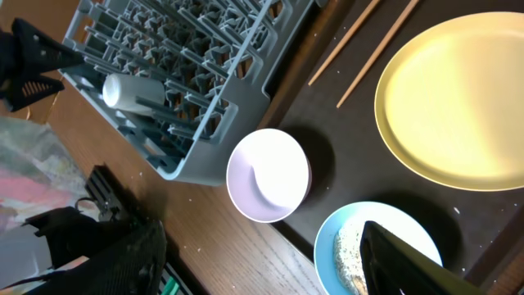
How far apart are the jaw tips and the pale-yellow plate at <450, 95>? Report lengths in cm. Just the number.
30.5

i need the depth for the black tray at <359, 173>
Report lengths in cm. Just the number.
33.0

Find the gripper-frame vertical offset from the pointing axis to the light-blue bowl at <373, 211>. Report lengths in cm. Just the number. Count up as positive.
-11.5

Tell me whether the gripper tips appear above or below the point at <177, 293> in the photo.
above

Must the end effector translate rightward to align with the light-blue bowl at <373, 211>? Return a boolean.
true

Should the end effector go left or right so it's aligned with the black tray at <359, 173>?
right

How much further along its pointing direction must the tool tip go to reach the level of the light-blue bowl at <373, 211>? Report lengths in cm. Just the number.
16.3

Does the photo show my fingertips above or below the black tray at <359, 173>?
below

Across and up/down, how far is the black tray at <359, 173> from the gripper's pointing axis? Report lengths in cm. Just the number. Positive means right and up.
12.2, -9.7

